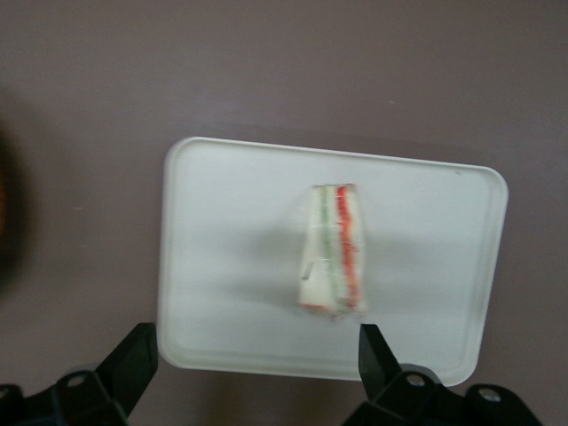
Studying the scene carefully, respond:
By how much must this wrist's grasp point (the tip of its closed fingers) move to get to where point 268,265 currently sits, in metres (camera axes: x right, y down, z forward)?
(-0.008, 0.002, 0.228)

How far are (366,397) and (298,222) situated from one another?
0.761 feet

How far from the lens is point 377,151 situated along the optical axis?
0.378 m

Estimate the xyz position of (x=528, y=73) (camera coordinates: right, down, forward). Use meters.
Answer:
(0.262, -0.157, 0.371)

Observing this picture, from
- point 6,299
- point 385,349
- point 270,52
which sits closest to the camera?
point 385,349

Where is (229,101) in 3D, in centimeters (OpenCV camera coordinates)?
(-6.1, -12.4, 36.9)

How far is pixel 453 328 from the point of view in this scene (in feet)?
1.333

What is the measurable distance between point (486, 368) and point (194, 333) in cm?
35.5

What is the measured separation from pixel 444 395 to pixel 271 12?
375 millimetres

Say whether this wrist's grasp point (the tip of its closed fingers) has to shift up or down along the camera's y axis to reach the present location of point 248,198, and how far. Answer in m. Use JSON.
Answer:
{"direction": "up", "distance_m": 0.074}

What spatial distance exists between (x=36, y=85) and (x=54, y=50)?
1.64 inches

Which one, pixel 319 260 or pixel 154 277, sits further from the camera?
pixel 154 277

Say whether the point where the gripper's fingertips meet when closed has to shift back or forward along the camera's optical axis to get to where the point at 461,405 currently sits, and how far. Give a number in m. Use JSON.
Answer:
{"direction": "back", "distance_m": 0.065}

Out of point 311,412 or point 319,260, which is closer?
point 319,260

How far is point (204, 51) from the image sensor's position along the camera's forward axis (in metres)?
0.361

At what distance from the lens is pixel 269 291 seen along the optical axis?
1.299 ft

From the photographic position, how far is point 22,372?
404 millimetres

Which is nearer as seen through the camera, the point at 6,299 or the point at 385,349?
the point at 385,349

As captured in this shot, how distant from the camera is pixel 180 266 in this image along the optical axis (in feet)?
1.276

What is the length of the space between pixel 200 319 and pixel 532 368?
1.330 ft

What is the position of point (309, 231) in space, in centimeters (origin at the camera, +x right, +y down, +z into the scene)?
(2.5, 1.5, 37.7)

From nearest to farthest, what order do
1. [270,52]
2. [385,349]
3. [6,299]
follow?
[385,349], [270,52], [6,299]

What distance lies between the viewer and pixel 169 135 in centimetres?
37.2

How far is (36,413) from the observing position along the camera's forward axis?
0.098 m

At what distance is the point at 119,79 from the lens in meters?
0.363

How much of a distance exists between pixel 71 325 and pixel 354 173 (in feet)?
1.212

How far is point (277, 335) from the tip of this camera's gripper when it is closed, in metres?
0.254
